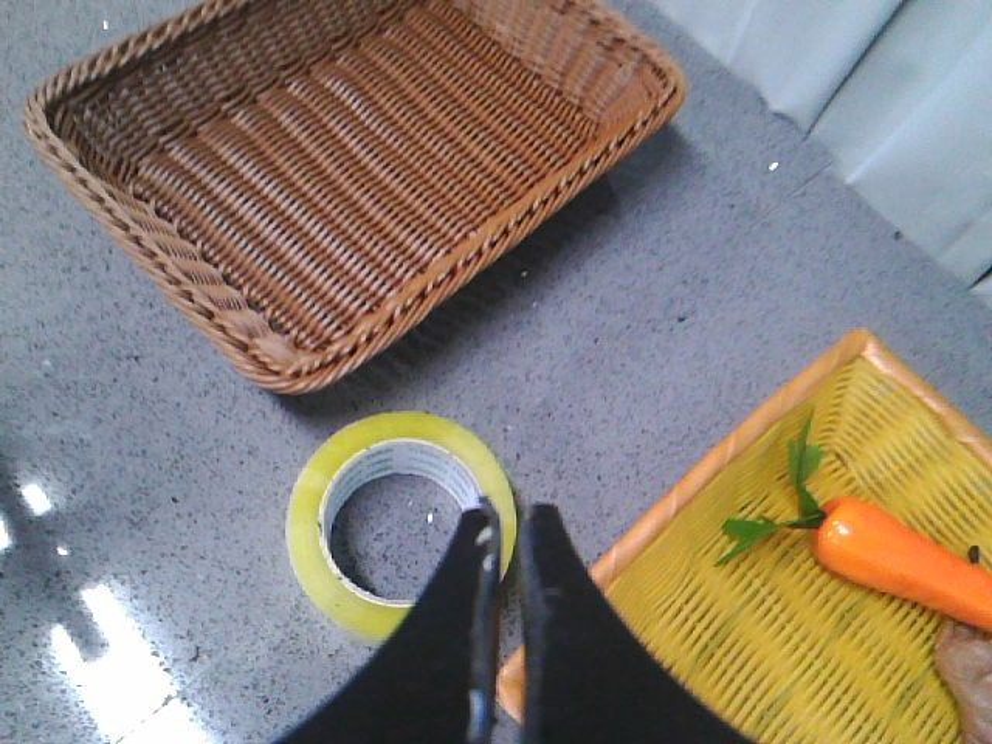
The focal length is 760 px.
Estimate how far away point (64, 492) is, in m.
0.395
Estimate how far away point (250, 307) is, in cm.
43.8
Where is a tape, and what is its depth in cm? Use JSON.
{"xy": [408, 442], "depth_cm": 38.6}
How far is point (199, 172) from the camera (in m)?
0.475
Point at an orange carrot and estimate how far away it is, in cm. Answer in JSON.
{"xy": [862, 543], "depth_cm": 39.6}
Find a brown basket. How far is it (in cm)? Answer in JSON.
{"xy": [312, 166], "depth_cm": 49.0}
